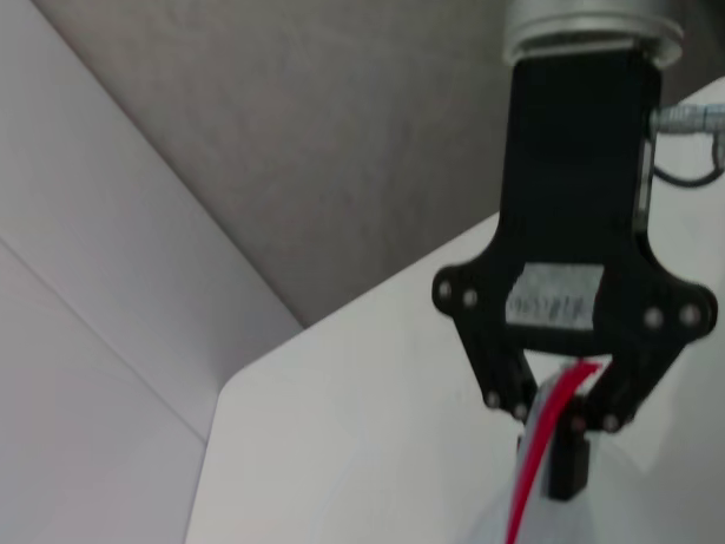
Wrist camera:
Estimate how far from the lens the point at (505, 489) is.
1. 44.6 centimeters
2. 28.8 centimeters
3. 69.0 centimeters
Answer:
1. 44.6 centimeters
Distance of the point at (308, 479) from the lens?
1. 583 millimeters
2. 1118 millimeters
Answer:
1. 583 millimeters
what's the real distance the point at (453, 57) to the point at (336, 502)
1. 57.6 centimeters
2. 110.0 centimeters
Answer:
1. 57.6 centimeters
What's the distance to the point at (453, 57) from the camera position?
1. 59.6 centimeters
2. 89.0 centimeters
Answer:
2. 89.0 centimeters
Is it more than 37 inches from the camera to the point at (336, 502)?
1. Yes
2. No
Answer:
2. No
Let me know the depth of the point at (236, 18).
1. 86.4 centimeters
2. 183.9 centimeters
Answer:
1. 86.4 centimeters
